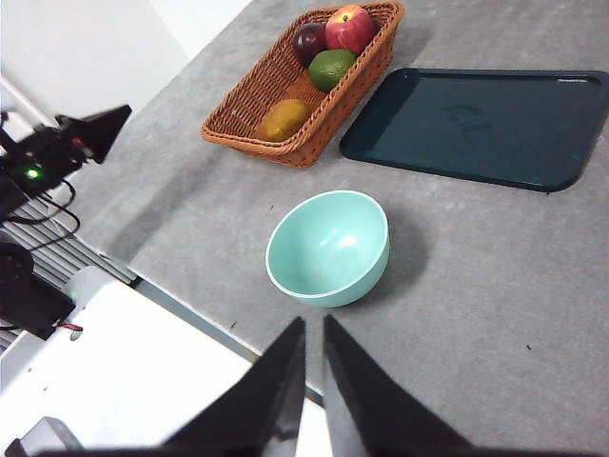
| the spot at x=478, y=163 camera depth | 44.1 centimetres. |
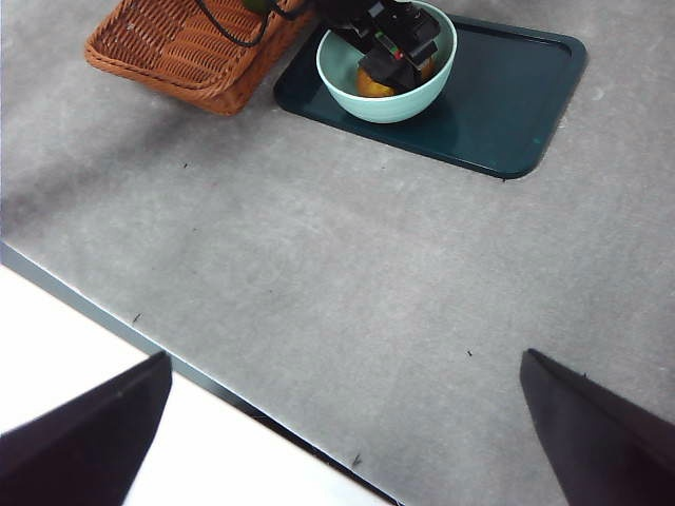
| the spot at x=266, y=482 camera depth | 33.0 centimetres. |
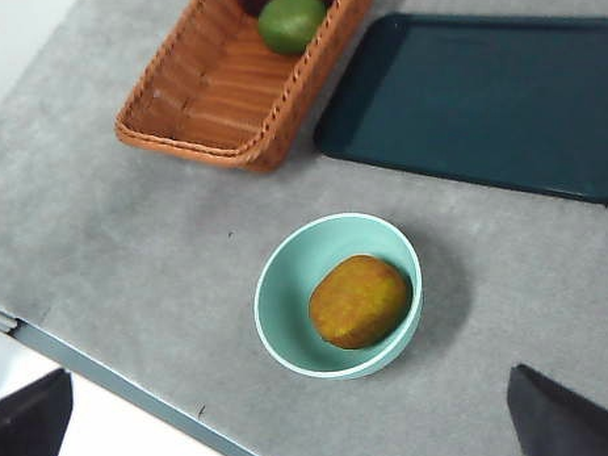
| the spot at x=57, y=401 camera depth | 11.4 centimetres. |
